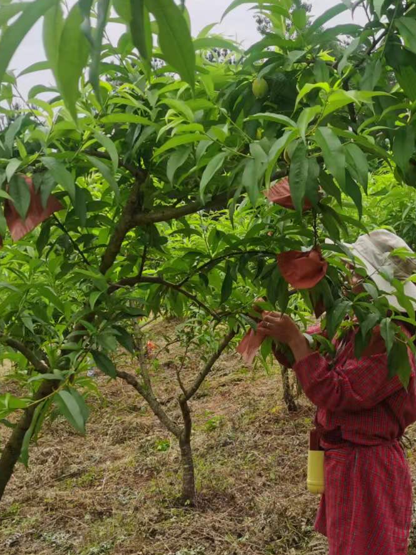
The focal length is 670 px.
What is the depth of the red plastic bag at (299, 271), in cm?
112.6
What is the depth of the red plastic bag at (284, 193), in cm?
108.6
